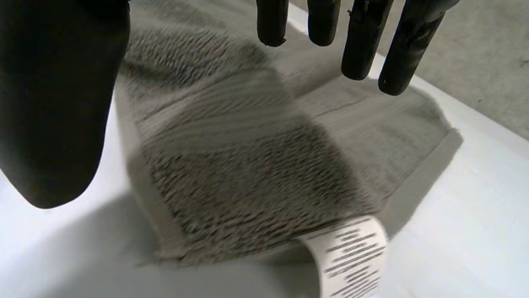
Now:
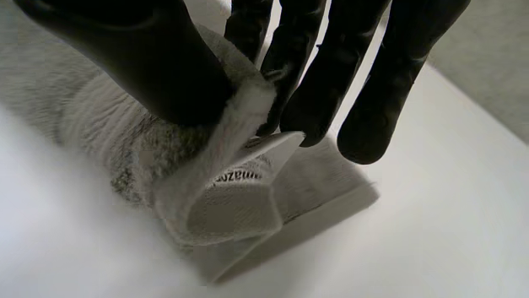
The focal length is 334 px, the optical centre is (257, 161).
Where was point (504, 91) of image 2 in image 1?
[491, 91]
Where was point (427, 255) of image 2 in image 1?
out of view
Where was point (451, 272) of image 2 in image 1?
out of view
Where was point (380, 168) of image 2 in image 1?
[462, 163]
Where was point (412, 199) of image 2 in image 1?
[504, 189]
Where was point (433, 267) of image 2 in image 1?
out of view
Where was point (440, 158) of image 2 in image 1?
[488, 151]
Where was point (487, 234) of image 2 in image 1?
out of view
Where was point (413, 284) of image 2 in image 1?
out of view
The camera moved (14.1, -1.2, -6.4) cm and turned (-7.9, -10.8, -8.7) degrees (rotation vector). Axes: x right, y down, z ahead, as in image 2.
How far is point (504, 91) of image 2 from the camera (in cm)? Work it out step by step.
In image 1: (491, 91)
Lens distortion: small
Without the rotation = (491, 91) rotated by (7.9, 10.8, 8.7) degrees = (627, 74)
Parallax in x = 627 − 504 = 123 px
Pixels from centre = 627 − 257 = 370 px
Depth = (focal length × move right − pixels from centre × move ahead) ÷ parallax = (334 × 14.1 − 370 × (-6.4)) ÷ 123 = (4709.4 − (-2368)) ÷ 123 = 7077.4 ÷ 123 = 57.5 cm
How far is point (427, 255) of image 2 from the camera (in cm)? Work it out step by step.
In image 1: out of view, so can't triangulate
Estimated depth ≈ 31.0 cm
